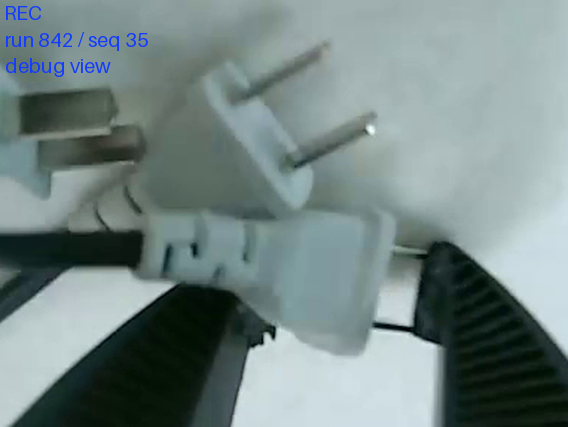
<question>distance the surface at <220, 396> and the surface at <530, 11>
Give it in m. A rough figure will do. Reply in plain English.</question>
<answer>It comes to 0.08 m.</answer>
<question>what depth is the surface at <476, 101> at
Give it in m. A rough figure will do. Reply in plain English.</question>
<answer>Depth: 0.12 m.</answer>
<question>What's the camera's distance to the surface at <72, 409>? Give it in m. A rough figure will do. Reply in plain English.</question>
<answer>Its depth is about 0.09 m.</answer>
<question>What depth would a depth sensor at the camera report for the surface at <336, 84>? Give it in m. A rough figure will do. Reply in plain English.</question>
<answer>I'd estimate 0.12 m.</answer>
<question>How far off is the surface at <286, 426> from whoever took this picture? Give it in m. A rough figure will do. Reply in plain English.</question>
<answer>The depth is 0.16 m.</answer>
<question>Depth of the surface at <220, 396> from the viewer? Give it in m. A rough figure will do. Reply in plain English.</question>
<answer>Roughly 0.11 m.</answer>
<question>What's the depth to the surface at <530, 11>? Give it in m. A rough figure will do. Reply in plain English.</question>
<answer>Somewhere near 0.11 m.</answer>
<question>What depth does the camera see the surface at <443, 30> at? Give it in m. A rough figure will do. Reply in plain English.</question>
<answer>0.12 m.</answer>
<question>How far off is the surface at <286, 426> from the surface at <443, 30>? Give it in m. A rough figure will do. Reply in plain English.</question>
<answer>Approximately 0.10 m.</answer>
